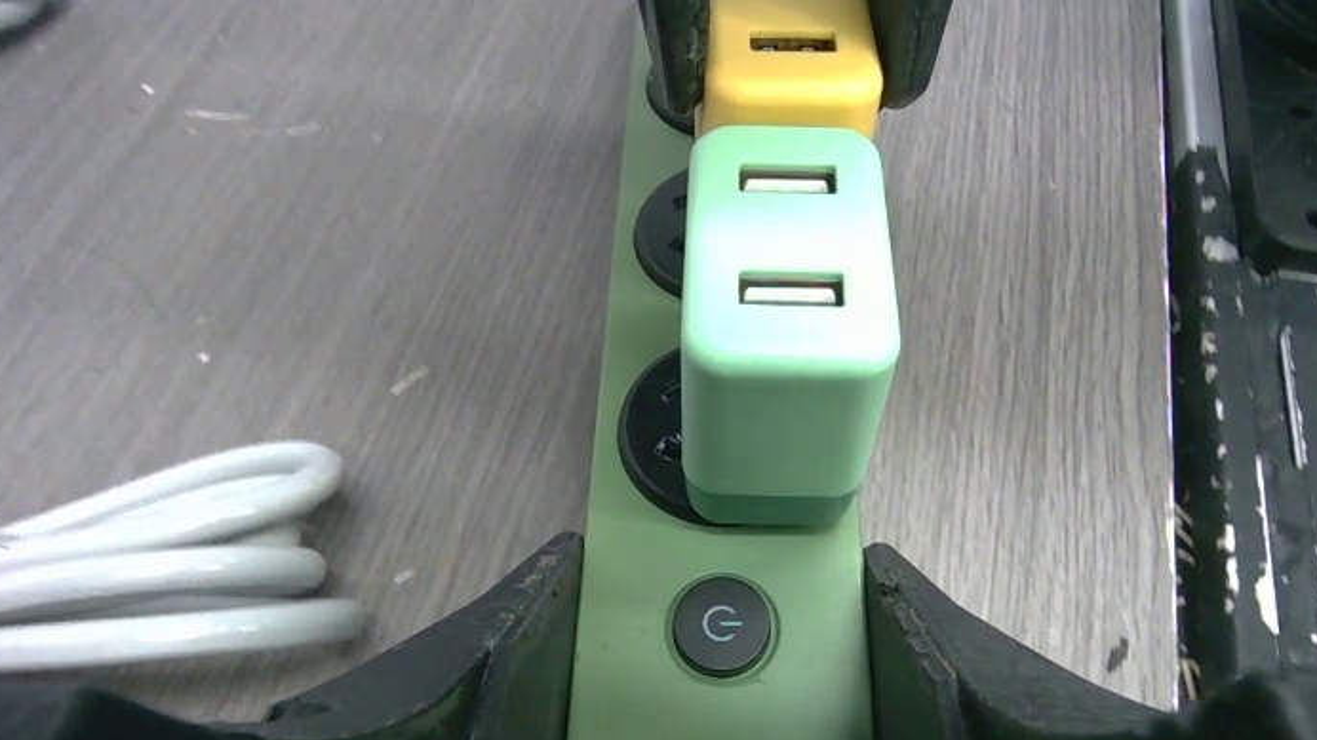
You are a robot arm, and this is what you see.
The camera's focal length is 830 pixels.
Operator: I'm curious how wide the teal USB plug at (x=790, y=322) is. I need it in cm. Number only.
Robot: 2.5
Operator: What is the real-world size of the teal USB plug at (x=790, y=322) at its longest (cm)? Number only.
Robot: 5.5
Operator: Find the true width of the black power button at (x=724, y=613). I need it in cm. Number only.
Robot: 1.5
Operator: Seen from the camera, which is farther off, the teal USB plug at (x=790, y=322) or the black power button at (x=724, y=613)?
Robot: black power button
Operator: Please give distance of the black power button at (x=724, y=613) from the teal USB plug at (x=790, y=322). I need it in cm. Number only.
Robot: 5.0
